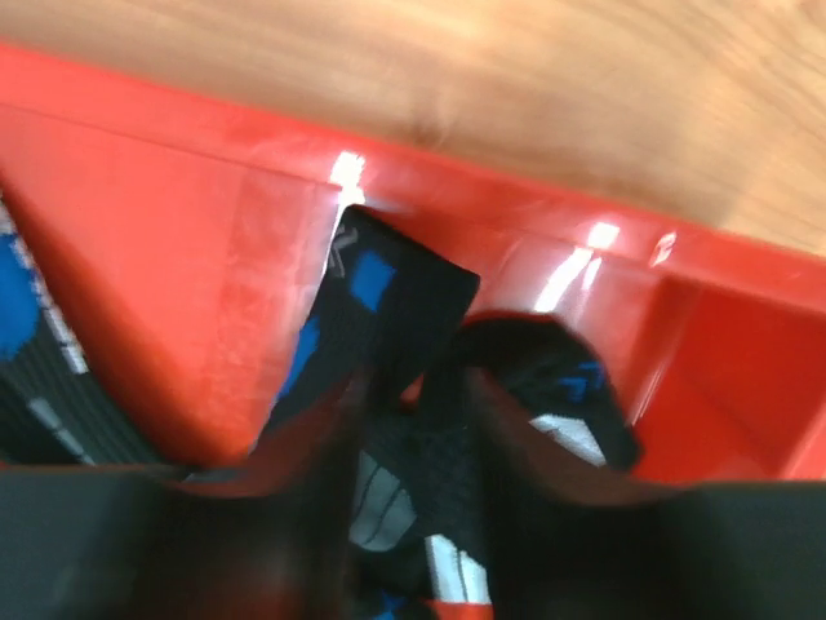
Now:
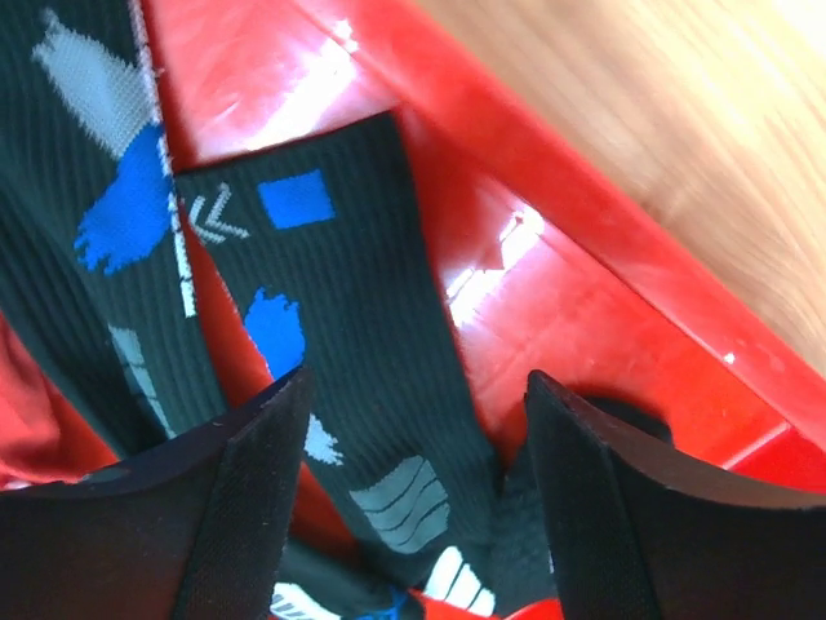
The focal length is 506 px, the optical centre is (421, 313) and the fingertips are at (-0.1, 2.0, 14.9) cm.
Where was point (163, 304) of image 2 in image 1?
[58, 369]
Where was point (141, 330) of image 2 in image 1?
[49, 396]
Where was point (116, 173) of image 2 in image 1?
out of view
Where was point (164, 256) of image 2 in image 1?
[46, 330]
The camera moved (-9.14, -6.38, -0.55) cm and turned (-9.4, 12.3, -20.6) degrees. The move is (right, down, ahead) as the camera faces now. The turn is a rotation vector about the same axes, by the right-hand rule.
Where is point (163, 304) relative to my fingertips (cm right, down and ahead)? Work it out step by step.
Match in image 1: (58, 369)
Lens distortion: small
With the camera's turn undone = (58, 369) rotated by (9.4, -12.3, 20.6) degrees = (-127, 106)
Parallax in x = -127 - 163 = -290 px
Pixels from centre = -127 - 421 = -548 px
Depth = (focal length · move right - pixels from centre · move ahead) / parallax = (506 · (-9.14) - (-548) · (-0.55)) / (-290) = (-4624.84 - 301.4) / (-290) = -4926.24 / (-290) = 17.0 cm
Right of the camera = (x - centre x) · depth / focal length = (163 - 421) · 17.0 / 506 = -8.7 cm
Down from the camera = (y - centre y) · depth / focal length = (304 - 313) · 17.0 / 506 = -0.3 cm
Offset = (right, down, depth) - fingertips = (-8.7, -0.3, 17.0) - (-0.1, 2.0, 14.9) = (-8.6, -2.3, 2.1) cm
Between the fingers? no
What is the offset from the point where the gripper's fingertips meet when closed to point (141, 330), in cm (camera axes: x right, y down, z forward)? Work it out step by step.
Match in image 1: (49, 396)
Lens distortion: small
With the camera's turn undone = (49, 396) rotated by (9.4, -12.3, 20.6) degrees = (-148, 133)
Parallax in x = -148 - 141 = -289 px
Pixels from centre = -148 - 421 = -569 px
Depth = (focal length · move right - pixels from centre · move ahead) / parallax = (506 · (-9.14) - (-569) · (-0.55)) / (-289) = (-4624.84 - 312.95) / (-289) = -4937.79 / (-289) = 17.1 cm
Right of the camera = (x - centre x) · depth / focal length = (141 - 421) · 17.1 / 506 = -9.5 cm
Down from the camera = (y - centre y) · depth / focal length = (330 - 313) · 17.1 / 506 = 0.6 cm
Offset = (right, down, depth) - fingertips = (-9.5, 0.6, 17.1) - (-0.1, 2.0, 14.9) = (-9.4, -1.4, 2.2) cm
Between the fingers? no
